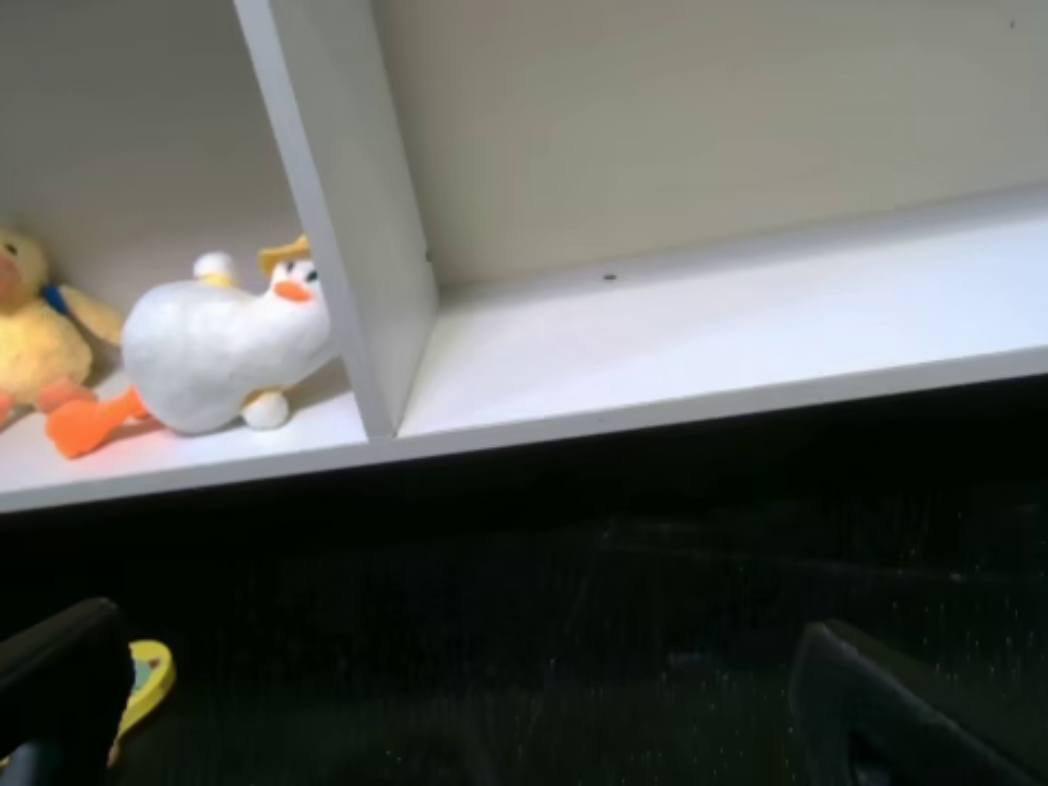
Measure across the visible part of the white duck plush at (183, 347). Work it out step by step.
Real size ~ 7.4 cm
Endpoints: (171, 283), (199, 431)
Apparent size = sqrt((199 - 171)**2 + (431 - 283)**2) = 151 px
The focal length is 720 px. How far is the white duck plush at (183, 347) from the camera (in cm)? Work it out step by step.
Distance = focal length * real size / apparent size = 720 * 7.4 / 151 = 35.3 cm
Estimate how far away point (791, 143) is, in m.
0.43
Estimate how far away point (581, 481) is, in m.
0.41
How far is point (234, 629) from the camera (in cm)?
36.1
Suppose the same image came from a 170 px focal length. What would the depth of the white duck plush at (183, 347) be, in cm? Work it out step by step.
Distance = focal length * real size / apparent size = 170 * 7.4 / 151 = 8.3 cm
